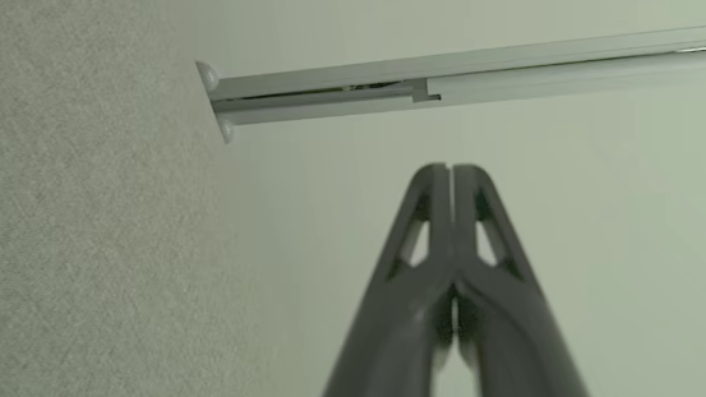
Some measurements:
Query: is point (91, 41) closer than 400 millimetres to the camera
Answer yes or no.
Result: Yes
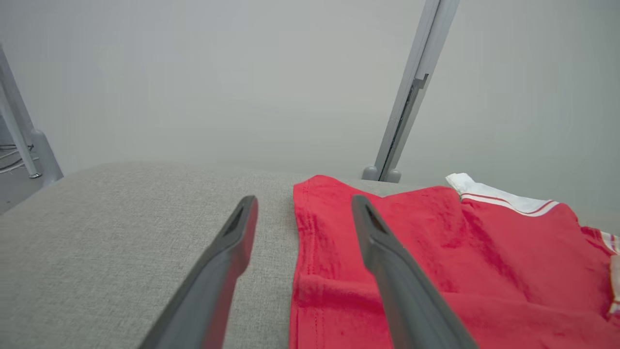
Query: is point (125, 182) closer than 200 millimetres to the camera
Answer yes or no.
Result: No
